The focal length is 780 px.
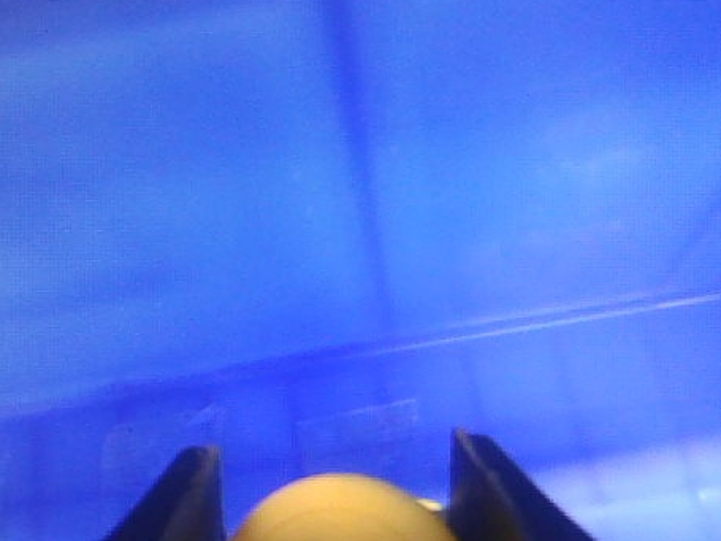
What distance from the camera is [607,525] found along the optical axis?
6.79 inches

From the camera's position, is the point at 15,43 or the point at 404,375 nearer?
the point at 15,43

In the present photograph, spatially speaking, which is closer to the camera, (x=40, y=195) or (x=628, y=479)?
(x=40, y=195)

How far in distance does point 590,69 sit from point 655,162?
33 mm

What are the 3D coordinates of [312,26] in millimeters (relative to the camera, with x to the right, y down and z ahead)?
(-6, -28, 91)

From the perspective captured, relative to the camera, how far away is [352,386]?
186 mm

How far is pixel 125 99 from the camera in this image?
0.10 meters

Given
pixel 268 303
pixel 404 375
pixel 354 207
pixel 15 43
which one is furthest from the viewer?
pixel 404 375

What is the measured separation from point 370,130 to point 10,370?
11.0cm

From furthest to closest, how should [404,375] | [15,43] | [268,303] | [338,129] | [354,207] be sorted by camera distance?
[404,375] > [268,303] > [354,207] > [338,129] > [15,43]

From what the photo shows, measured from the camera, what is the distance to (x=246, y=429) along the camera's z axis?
18.4 centimetres

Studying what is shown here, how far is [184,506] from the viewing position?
0.09 meters

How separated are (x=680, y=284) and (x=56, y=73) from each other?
0.483ft

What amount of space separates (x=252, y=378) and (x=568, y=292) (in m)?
0.08

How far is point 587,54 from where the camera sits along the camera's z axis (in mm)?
104

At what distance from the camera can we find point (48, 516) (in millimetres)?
180

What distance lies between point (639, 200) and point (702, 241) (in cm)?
3.0

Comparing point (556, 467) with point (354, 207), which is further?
point (556, 467)

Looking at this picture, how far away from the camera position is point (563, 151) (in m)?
0.12

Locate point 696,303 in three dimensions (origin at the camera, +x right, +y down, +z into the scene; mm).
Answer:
(79, 8, 189)

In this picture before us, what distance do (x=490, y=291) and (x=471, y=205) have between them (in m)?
0.04

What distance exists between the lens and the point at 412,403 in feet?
0.60

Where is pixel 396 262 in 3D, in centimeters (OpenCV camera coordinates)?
(0.7, -0.2, 15.1)
